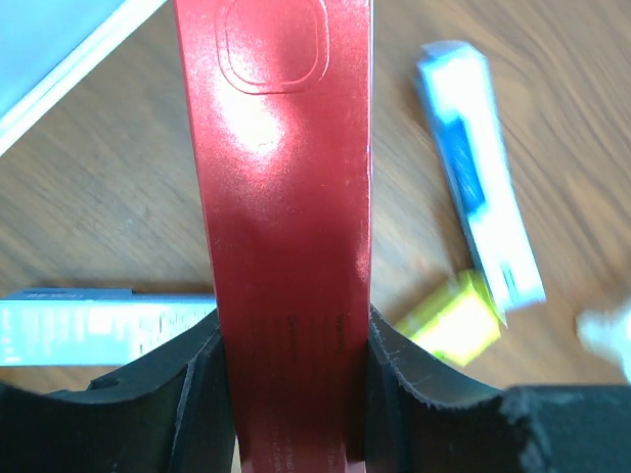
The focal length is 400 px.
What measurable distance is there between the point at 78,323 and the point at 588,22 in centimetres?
39.1

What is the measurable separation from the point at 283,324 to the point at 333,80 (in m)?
0.06

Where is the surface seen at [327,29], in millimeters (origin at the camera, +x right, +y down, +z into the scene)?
(2, -41, 79)

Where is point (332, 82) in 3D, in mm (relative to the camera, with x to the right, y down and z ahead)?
(4, -32, 82)

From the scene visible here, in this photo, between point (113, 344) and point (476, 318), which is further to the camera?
point (476, 318)

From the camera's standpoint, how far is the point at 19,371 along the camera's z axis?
0.26m

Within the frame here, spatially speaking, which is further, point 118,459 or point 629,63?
point 629,63

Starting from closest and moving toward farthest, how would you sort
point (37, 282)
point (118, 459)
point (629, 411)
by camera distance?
point (629, 411), point (118, 459), point (37, 282)

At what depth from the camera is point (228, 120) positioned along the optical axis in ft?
0.28

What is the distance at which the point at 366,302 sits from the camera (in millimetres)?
98

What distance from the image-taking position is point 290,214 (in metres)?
0.09

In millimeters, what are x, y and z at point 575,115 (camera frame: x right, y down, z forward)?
(192, -89, 288)

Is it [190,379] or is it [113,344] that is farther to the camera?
[113,344]

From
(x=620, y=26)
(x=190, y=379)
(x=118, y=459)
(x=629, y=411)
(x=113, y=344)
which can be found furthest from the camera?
(x=620, y=26)

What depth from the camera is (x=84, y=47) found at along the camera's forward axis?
23.7cm

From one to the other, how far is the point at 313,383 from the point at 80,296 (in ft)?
0.63

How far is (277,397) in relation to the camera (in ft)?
0.35

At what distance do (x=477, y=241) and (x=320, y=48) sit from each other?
20.4 cm

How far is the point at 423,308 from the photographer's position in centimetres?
28.8

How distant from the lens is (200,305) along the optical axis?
0.24 meters

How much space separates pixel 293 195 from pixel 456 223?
225mm

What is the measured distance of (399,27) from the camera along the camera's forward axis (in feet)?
0.86
